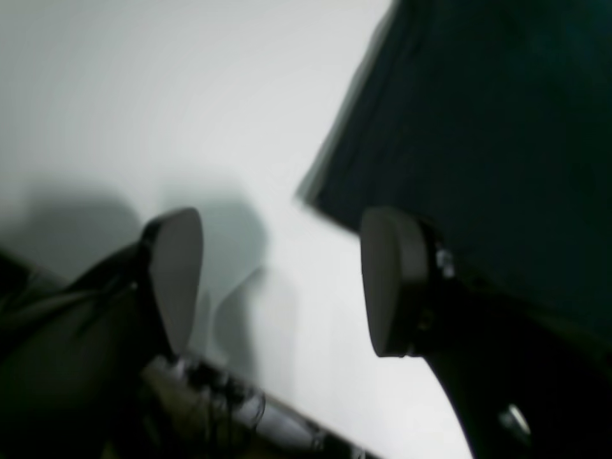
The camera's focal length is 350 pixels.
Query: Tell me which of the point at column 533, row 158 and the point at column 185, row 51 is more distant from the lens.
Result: The point at column 533, row 158, it's more distant.
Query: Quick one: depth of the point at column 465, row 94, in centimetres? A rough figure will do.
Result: Maybe 22 cm.
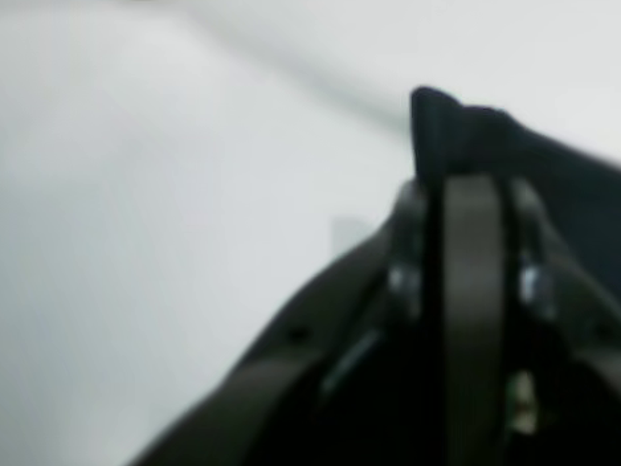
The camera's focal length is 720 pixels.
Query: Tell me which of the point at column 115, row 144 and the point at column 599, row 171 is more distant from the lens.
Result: The point at column 115, row 144, it's more distant.
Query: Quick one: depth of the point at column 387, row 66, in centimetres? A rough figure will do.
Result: Maybe 19 cm.
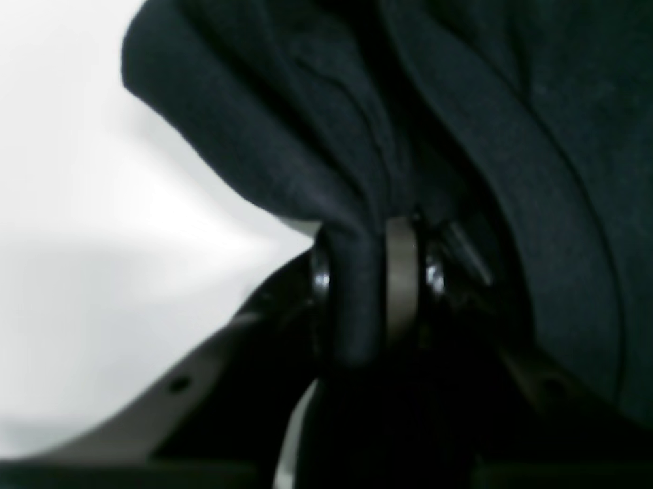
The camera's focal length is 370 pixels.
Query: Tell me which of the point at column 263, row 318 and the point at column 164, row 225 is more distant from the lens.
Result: The point at column 164, row 225, it's more distant.
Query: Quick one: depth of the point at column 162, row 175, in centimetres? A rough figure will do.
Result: Maybe 13 cm.
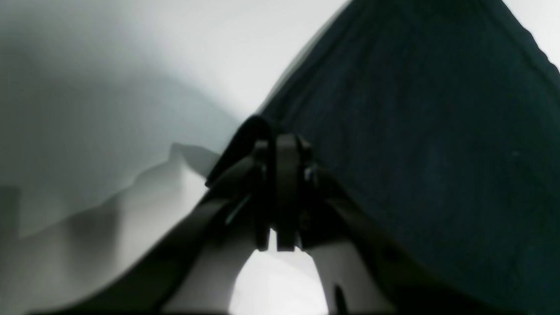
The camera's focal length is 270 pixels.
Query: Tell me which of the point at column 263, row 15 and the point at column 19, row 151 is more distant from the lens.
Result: The point at column 263, row 15, it's more distant.
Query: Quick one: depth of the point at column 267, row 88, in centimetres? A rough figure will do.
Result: Maybe 19 cm.
